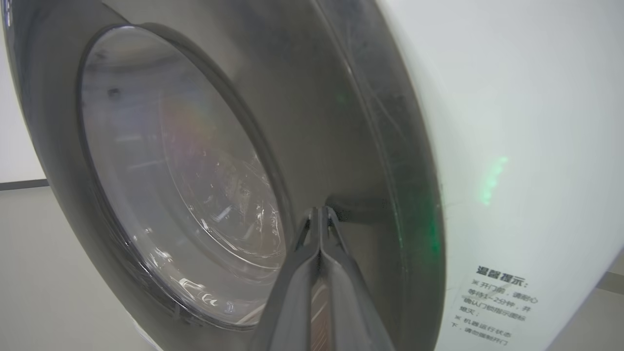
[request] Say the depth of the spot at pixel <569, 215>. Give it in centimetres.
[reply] 8.5
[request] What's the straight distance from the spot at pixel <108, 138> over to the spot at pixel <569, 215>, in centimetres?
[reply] 34.7
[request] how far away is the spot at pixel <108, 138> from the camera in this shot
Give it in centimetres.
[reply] 24.2
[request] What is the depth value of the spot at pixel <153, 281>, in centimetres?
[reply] 29.4
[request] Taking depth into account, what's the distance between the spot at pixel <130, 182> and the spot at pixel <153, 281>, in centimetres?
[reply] 12.7
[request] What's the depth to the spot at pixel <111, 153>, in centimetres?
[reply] 25.2
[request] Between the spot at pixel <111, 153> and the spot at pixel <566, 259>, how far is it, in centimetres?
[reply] 35.9
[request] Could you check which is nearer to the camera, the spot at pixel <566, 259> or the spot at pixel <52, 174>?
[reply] spot at pixel <566, 259>
